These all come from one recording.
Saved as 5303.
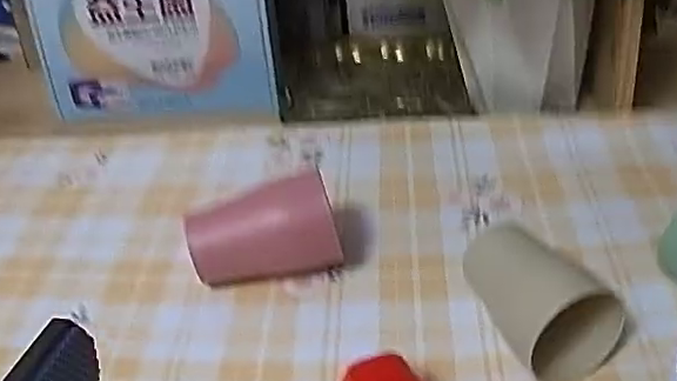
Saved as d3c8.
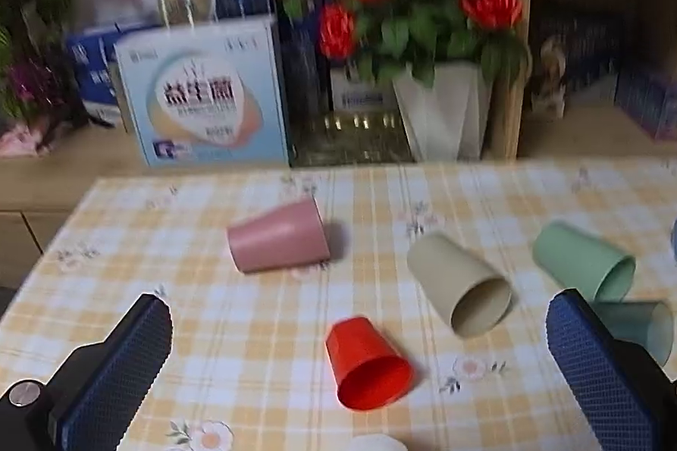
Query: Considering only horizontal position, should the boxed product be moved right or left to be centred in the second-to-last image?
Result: Right.
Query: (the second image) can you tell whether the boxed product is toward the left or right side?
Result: Left.
